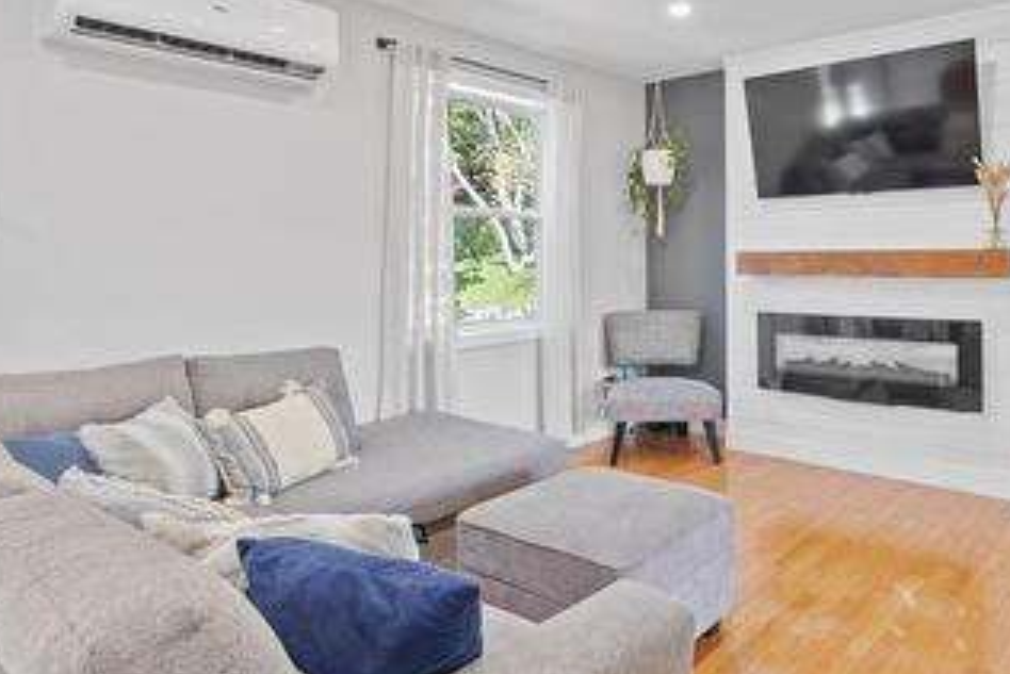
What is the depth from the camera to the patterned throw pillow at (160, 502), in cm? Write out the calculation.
Opposite edges: (58, 479), (236, 520)
Physical span across the line of sight ≈ 34.3 cm
Span in the image = √((236 − 58)² + (520 − 479)²) = 183 px
Focal length ≈ 760 px
Distance from the camera = focal length × physical span / span in the image = 760 × 34.3 / 183 = 142.4 cm
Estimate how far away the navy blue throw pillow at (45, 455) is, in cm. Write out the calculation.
Opposite edges: (3, 440), (97, 469)
Physical span across the line of sight ≈ 27.5 cm
Span in the image = √((97 − 3)² + (469 − 440)²) = 98 px
Distance from the camera = focal length × physical span / span in the image = 760 × 27.5 / 98 = 213.3 cm
